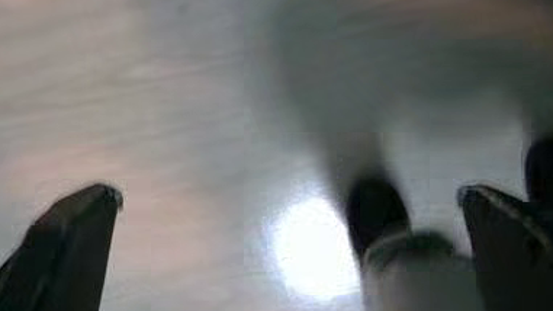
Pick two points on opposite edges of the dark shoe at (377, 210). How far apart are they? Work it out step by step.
Physical size ≈ 6.5 cm
Edge pixels: (348, 225), (401, 198)
Size in the image = sqrt((401 - 348)^2 + (225 - 198)^2) = 59 px
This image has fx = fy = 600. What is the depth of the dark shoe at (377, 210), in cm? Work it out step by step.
Depth = focal length * physical size / size in the image = 600 * 6.5 / 59 = 66.1 cm
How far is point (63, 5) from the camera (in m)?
0.680
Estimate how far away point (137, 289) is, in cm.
68.0
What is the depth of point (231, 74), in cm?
66.4
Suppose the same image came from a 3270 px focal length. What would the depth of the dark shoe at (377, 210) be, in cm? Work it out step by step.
Depth = focal length * physical size / size in the image = 3270 * 6.5 / 59 = 360.3 cm
